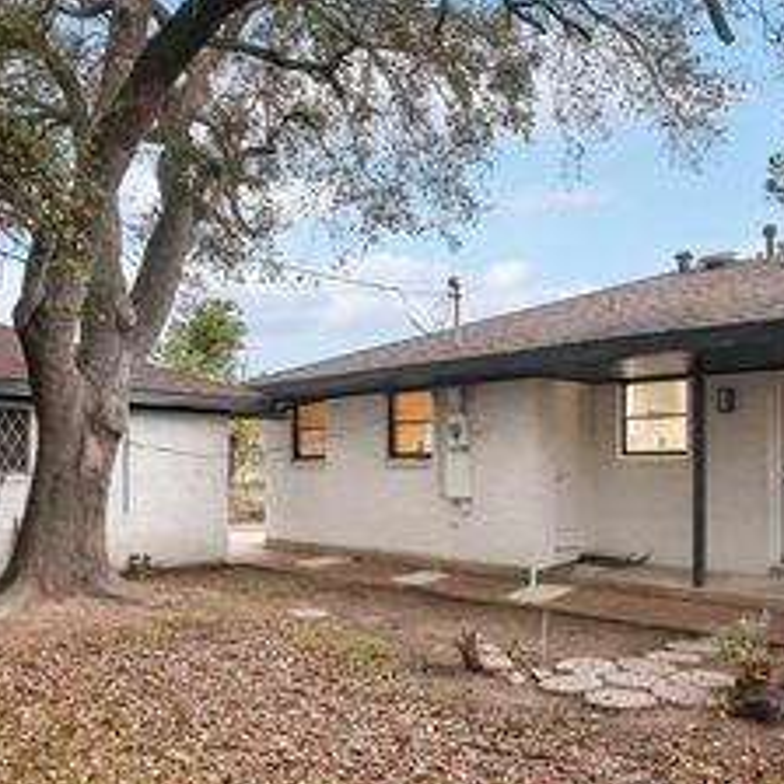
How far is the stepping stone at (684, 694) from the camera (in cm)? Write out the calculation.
Endpoints: (653, 692), (710, 696)
Actual span ≈ 38.8 cm
Span in pixels = sqrt((710 - 653)^2 + (696 - 692)^2) = 57 px
Focal length ≈ 840 px
Distance = focal length * actual span / span in pixels = 840 * 38.8 / 57 = 571.8 cm
